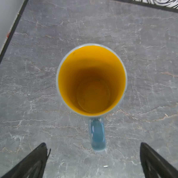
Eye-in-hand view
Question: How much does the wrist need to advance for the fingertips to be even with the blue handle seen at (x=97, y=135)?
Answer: 0.8 in

